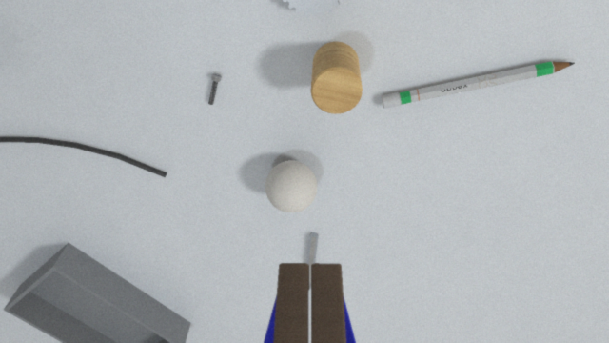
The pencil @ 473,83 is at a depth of 0.357 meters.
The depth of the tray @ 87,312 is 0.534 meters.
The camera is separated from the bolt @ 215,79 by 0.366 meters.
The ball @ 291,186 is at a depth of 0.381 meters.
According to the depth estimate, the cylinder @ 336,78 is 0.317 meters from the camera.
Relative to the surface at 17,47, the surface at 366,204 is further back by 0.071 meters.
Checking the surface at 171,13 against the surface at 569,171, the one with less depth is the surface at 171,13.
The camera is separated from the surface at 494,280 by 0.485 meters.
